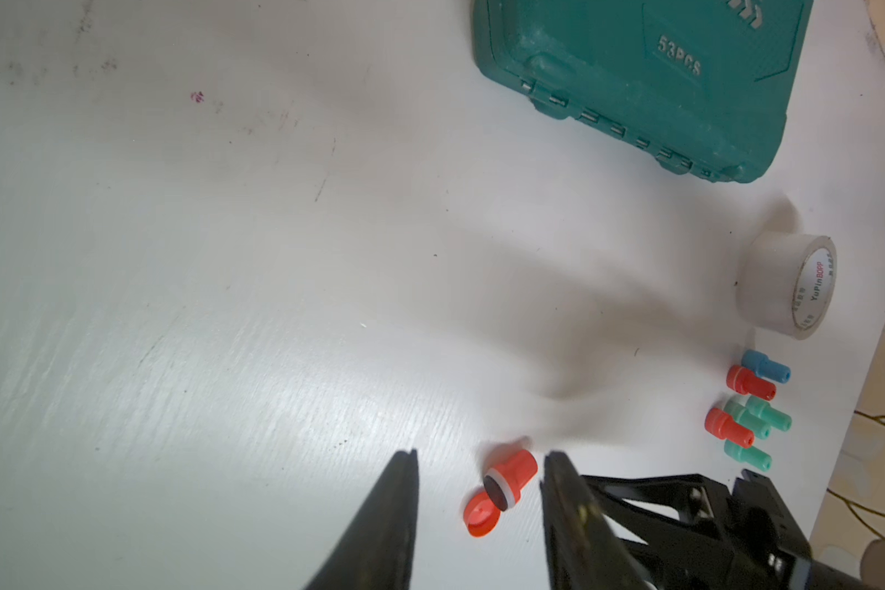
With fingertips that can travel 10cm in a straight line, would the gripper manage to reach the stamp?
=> no
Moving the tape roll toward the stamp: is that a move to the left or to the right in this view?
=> left
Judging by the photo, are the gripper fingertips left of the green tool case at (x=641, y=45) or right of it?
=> left
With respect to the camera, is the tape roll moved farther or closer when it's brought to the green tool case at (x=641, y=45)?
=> closer
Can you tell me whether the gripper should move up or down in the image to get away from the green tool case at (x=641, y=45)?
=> down
